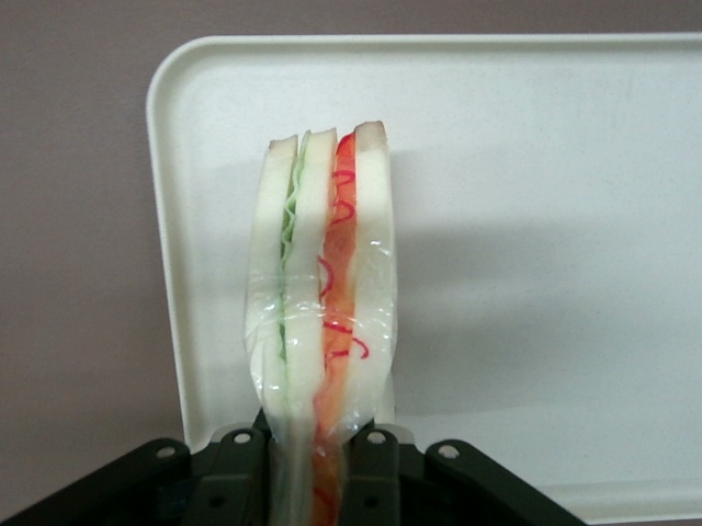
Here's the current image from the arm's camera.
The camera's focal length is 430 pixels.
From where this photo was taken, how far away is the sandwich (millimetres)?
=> 123 mm
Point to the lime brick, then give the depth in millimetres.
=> Lime brick not found
